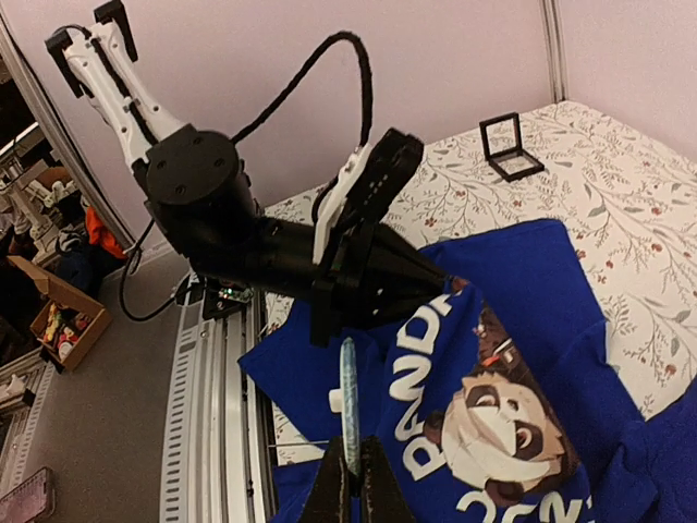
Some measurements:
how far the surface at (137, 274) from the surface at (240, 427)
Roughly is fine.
49 cm

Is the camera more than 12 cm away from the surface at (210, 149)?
Yes

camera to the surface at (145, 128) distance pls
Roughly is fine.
28 cm

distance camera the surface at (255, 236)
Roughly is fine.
25 cm

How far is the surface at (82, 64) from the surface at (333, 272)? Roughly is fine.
31 cm

